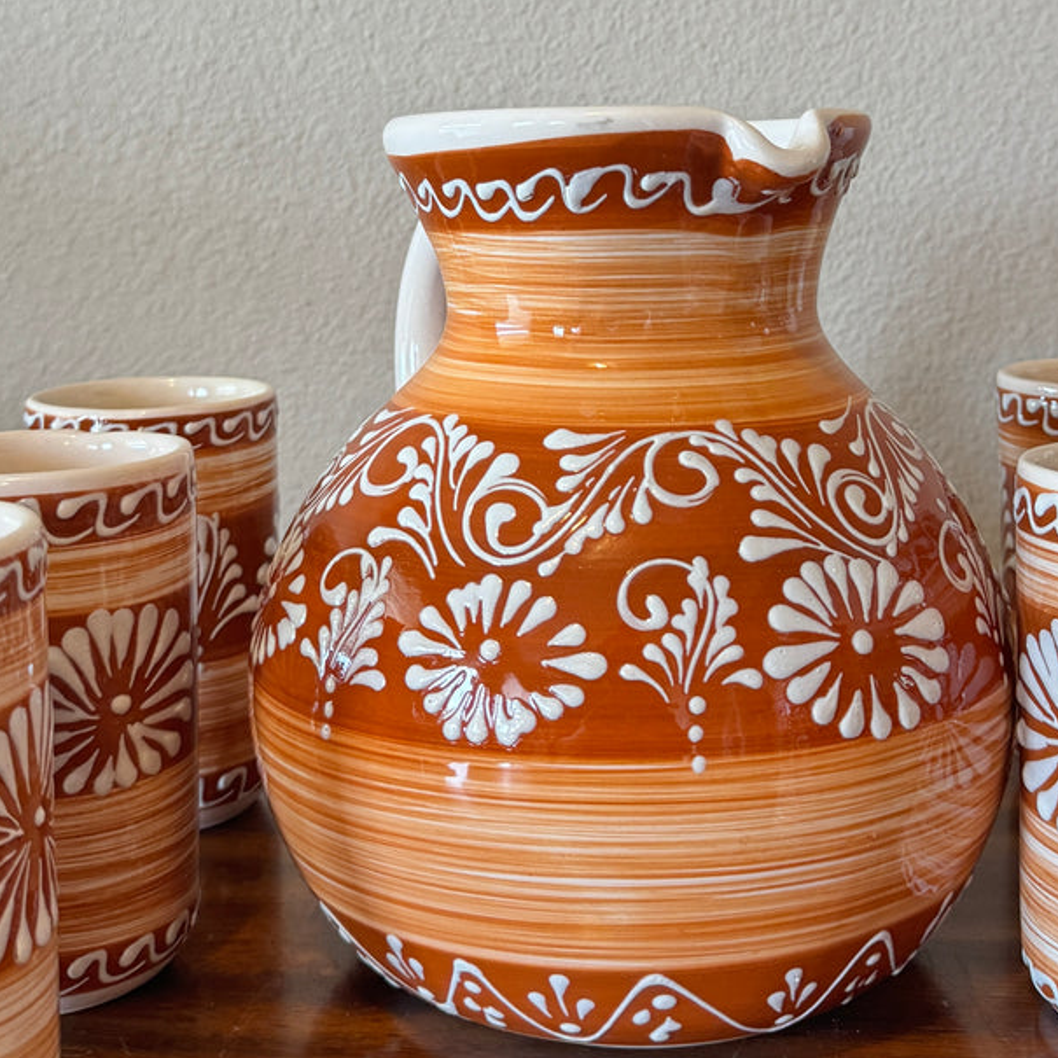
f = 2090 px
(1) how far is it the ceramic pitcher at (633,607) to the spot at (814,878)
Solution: The distance is about 7.7cm.
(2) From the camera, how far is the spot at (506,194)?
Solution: I'd estimate 52.3cm.
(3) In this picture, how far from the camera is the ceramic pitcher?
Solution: Roughly 49.3cm.
